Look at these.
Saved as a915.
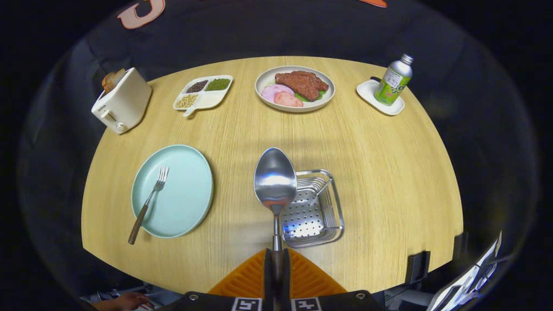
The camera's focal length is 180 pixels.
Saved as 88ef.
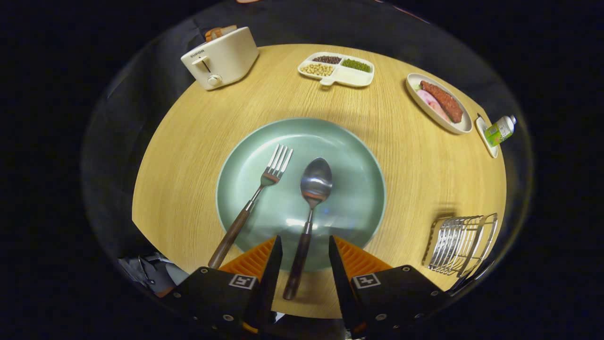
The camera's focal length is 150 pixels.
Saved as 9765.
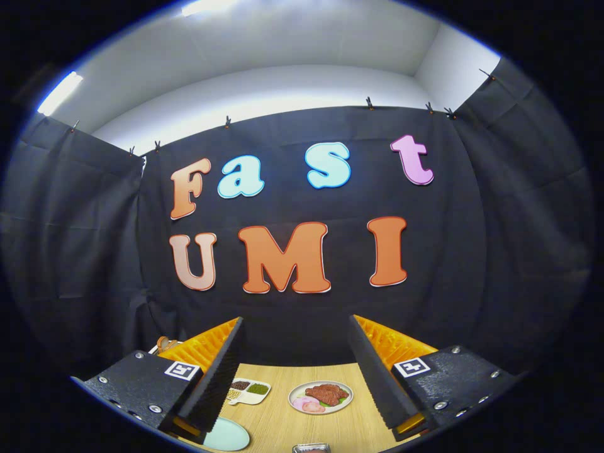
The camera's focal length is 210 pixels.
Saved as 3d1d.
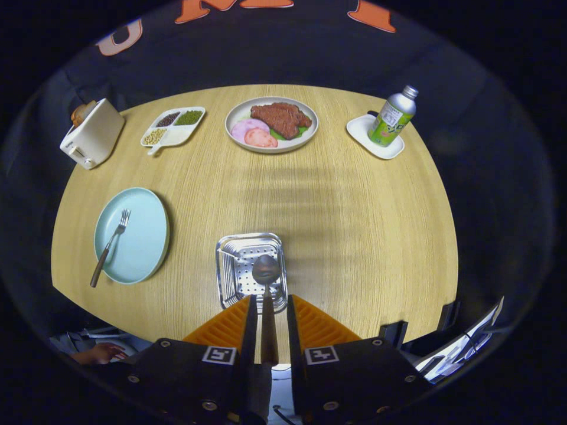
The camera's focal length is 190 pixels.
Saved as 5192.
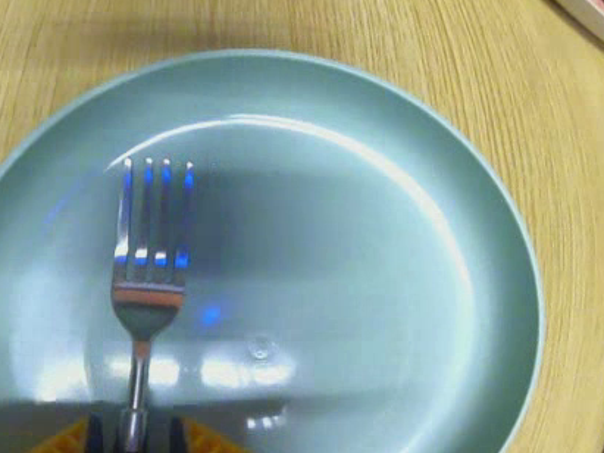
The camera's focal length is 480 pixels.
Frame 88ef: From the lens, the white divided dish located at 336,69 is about 25 cm away.
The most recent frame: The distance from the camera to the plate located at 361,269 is 18 cm.
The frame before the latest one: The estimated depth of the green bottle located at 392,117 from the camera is 30 cm.
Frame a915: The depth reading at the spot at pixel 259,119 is 40 cm.
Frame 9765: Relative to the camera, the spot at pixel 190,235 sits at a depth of 88 cm.
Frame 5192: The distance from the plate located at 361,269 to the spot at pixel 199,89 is 9 cm.
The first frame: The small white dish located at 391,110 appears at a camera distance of 41 cm.
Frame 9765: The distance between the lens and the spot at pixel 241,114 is 101 cm.
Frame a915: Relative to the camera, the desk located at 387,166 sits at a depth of 33 cm.
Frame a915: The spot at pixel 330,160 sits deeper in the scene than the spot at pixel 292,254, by 22 cm.
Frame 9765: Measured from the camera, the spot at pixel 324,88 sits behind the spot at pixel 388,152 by 16 cm.
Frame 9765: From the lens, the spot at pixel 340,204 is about 80 cm away.
